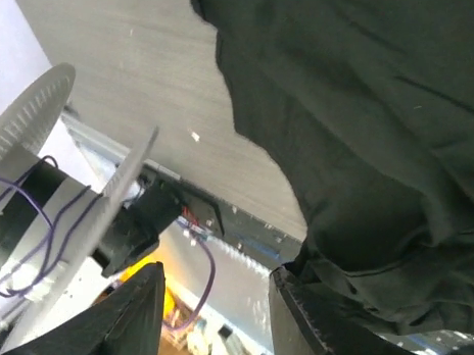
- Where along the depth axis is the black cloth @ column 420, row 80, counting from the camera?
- The depth is 22.1 cm.
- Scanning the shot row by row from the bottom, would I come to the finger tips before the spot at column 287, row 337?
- No.
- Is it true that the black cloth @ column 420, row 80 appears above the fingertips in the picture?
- Yes.
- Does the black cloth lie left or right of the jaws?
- Right, as far as I can tell.
